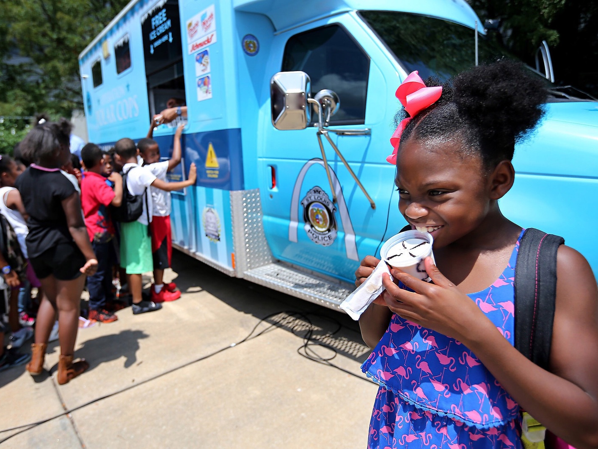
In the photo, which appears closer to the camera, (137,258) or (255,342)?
(255,342)

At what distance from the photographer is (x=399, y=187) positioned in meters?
1.11

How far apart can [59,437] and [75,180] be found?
1.88 metres

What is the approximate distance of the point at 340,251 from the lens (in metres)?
3.21

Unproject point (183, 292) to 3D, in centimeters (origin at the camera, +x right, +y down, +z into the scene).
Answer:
(-134, 79, 505)

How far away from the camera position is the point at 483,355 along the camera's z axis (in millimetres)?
926

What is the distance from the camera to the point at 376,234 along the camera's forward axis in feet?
9.55

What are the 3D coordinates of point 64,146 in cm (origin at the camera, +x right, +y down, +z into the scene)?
(-166, -55, 310)

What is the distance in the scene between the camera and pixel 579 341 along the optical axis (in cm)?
91

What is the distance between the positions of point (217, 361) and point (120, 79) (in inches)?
170

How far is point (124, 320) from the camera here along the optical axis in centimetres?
438

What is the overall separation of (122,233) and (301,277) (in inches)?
83.7

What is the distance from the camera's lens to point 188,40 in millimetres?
4102

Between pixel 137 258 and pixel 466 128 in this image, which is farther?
pixel 137 258

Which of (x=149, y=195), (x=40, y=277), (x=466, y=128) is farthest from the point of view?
(x=149, y=195)

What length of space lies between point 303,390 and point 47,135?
2.43m

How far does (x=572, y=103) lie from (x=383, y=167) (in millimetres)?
1133

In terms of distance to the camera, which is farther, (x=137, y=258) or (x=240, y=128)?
(x=137, y=258)

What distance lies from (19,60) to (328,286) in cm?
2537

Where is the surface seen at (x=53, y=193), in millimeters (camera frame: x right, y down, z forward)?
(-1632, -204, 2904)

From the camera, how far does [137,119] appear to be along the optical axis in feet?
18.4

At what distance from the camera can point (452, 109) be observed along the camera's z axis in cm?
105

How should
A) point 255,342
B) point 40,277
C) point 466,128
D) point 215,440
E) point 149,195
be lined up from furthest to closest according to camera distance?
point 149,195, point 255,342, point 40,277, point 215,440, point 466,128
